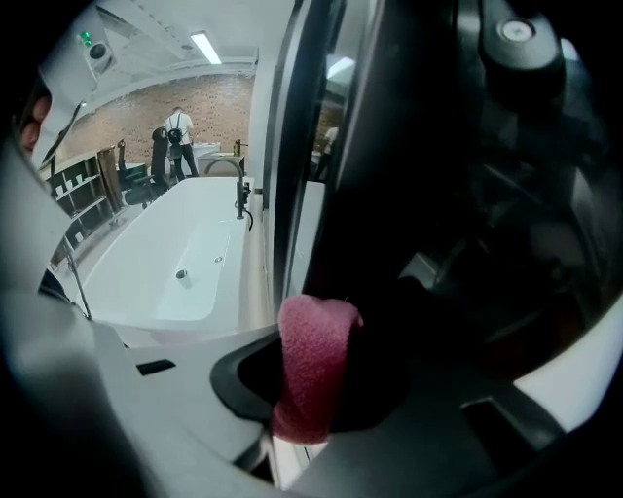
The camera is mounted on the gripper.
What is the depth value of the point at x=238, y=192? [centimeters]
Approximately 68.3 centimeters.
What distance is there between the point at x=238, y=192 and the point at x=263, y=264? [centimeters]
Approximately 65.0 centimeters.
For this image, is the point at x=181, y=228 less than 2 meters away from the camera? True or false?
True.
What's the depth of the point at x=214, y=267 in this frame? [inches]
Approximately 36.4 inches.
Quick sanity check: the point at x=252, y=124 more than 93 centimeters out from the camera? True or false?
True.
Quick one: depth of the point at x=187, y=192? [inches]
Approximately 44.4 inches.
